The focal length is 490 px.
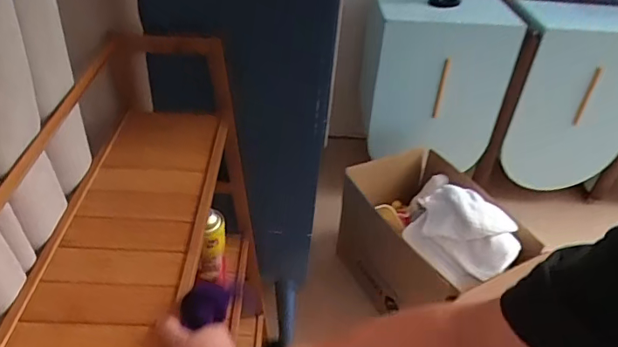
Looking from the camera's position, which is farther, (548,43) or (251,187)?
(548,43)

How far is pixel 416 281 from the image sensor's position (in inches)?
71.04

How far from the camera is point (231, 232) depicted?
3.881 ft

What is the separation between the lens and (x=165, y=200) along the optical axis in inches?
28.74

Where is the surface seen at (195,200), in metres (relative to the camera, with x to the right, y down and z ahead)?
(-0.175, 0.042, 0.746)

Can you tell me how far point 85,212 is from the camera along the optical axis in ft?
2.325

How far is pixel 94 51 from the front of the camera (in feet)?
2.746

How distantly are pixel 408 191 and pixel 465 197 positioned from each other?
62.4cm

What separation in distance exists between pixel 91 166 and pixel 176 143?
5.60 inches

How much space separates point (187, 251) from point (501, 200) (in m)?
1.936

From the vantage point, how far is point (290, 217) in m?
1.156

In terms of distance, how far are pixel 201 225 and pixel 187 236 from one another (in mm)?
36

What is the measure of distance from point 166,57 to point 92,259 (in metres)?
0.393

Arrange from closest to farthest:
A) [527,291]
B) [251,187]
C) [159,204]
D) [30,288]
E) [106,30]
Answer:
1. [527,291]
2. [30,288]
3. [159,204]
4. [106,30]
5. [251,187]

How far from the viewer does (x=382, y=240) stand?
175.4 centimetres

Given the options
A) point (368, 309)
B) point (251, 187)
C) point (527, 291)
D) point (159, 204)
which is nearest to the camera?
point (527, 291)

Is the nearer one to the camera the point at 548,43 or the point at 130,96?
the point at 130,96

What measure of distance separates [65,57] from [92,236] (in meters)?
0.246

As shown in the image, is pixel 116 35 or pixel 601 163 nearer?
pixel 116 35

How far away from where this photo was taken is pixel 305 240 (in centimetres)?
122.5

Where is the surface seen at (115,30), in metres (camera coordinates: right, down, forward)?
(-0.323, -0.240, 0.813)

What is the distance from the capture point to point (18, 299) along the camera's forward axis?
0.598 m

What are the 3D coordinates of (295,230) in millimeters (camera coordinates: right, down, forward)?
(-33, 140, 1195)
